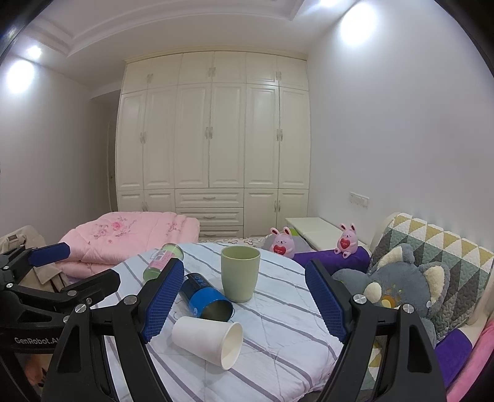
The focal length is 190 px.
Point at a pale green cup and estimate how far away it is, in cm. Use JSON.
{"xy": [240, 275], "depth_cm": 33.9}
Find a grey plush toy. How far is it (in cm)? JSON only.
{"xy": [398, 284], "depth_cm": 49.5}
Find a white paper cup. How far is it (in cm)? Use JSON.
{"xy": [207, 337], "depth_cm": 20.2}
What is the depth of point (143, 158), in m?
1.958
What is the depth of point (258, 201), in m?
2.201
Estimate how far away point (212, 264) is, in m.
0.512
